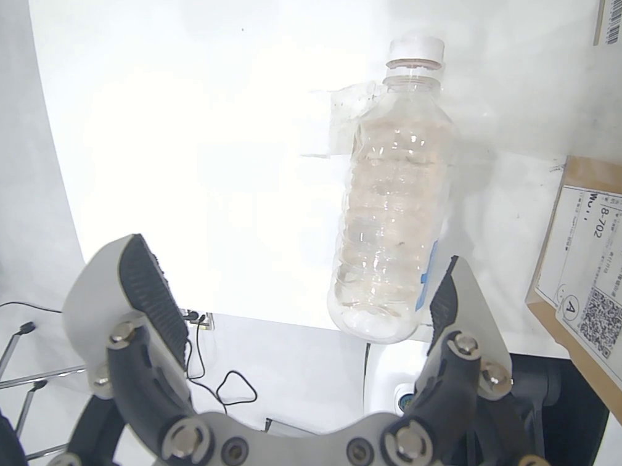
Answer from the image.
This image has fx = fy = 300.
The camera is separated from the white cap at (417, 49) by 14.6 centimeters.
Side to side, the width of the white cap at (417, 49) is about 1.9 centimeters.
